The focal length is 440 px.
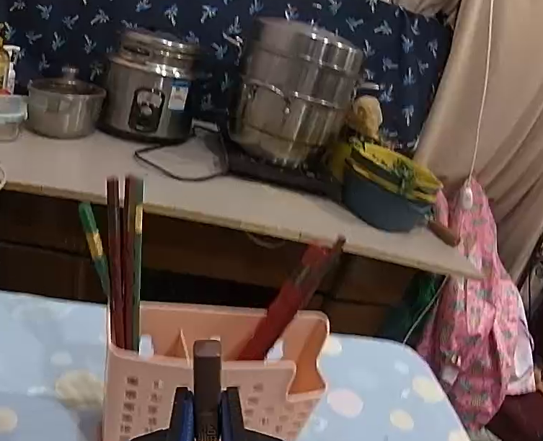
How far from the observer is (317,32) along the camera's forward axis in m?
0.91

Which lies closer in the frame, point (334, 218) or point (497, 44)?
point (334, 218)

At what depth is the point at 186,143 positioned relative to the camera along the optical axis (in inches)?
44.17

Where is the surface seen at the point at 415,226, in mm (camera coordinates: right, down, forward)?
(351, 7, 1045)

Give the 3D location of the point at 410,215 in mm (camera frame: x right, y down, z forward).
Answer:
(319, -19, 985)

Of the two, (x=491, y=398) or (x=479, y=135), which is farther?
(x=479, y=135)

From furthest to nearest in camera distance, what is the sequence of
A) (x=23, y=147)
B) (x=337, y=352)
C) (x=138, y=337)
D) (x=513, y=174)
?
(x=513, y=174) → (x=23, y=147) → (x=337, y=352) → (x=138, y=337)

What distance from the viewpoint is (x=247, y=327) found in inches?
14.37

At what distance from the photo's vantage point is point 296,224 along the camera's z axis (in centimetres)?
86.2

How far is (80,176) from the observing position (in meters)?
0.77

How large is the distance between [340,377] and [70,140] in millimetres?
768

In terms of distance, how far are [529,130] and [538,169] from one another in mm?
138

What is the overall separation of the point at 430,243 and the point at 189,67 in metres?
0.71

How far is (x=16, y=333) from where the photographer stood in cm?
42.8

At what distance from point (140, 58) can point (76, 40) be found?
14.26 inches

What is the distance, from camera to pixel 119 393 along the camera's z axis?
28.9 cm

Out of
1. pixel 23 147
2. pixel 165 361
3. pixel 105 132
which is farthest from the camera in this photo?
pixel 105 132

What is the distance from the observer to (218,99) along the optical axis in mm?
1288

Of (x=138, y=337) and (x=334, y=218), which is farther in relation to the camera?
(x=334, y=218)

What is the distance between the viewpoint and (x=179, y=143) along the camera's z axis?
1089 mm

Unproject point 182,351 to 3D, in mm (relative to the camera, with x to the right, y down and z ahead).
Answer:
(-72, 106, 344)

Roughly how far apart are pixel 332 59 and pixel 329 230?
0.37 m

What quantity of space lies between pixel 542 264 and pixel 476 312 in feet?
1.81
